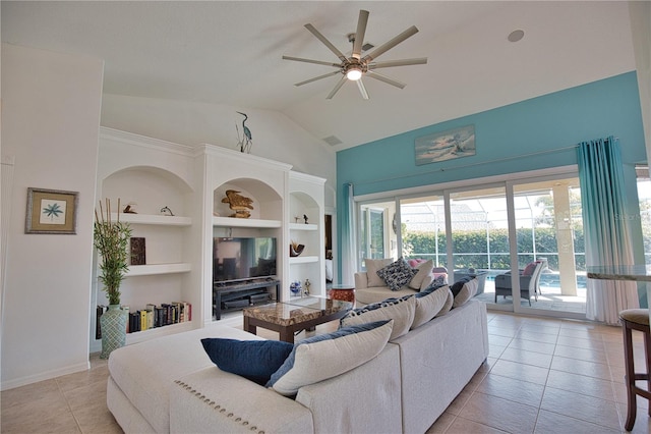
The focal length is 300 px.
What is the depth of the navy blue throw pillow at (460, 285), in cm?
263.7
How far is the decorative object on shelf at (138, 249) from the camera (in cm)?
403.5
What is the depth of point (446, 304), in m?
2.352
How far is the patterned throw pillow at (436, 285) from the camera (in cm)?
244.3
